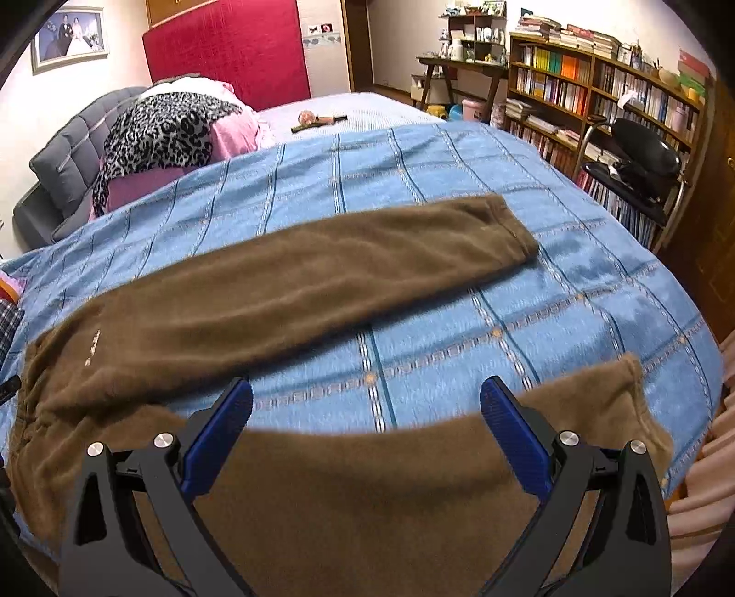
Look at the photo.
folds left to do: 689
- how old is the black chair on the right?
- Can't tell the chair's age from a photo.
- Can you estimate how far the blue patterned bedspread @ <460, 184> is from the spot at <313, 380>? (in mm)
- approximately 411mm
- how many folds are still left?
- There are 689 folds left to do.
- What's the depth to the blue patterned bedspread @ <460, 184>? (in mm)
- approximately 457mm
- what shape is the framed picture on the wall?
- roughly rectangular
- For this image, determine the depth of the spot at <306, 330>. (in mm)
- approximately 276mm
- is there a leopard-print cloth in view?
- Yes, a black and white leopard-print cloth is draped at the back left.
